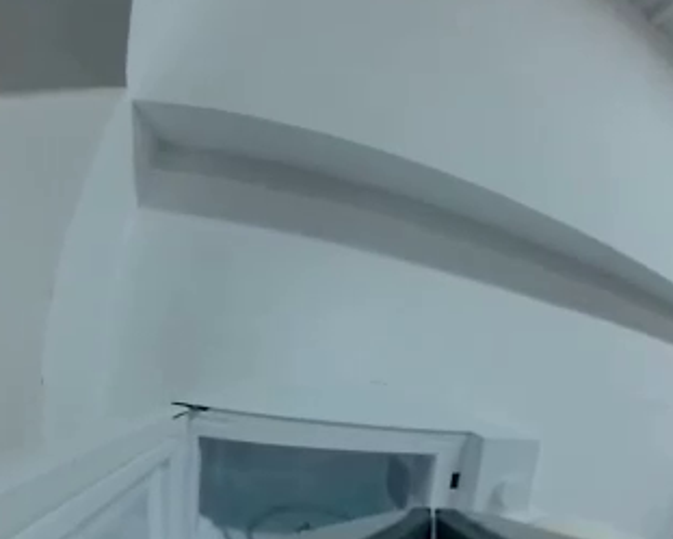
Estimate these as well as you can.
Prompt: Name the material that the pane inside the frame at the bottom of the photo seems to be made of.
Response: Glass or clear plastic

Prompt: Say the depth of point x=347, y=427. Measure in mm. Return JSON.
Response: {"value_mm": 334}

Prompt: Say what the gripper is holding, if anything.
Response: Nothing that can be seen

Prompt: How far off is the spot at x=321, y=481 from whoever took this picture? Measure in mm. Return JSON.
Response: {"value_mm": 515}

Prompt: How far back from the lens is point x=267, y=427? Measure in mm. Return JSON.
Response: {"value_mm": 325}

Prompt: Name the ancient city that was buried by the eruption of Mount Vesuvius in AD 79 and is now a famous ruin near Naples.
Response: Pompeii

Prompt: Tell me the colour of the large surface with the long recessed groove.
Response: The surface is white, with a slightly bluish-grey tint.

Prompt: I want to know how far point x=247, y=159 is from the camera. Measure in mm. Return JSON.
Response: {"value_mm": 757}

